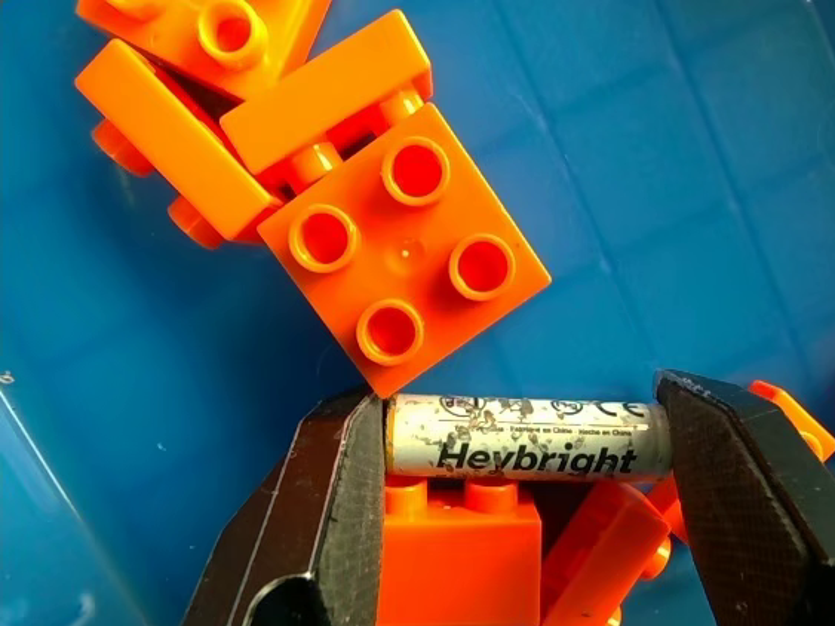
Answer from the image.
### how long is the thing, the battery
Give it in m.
0.048 metres

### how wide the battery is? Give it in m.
0.013 metres

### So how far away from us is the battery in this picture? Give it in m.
0.096 metres

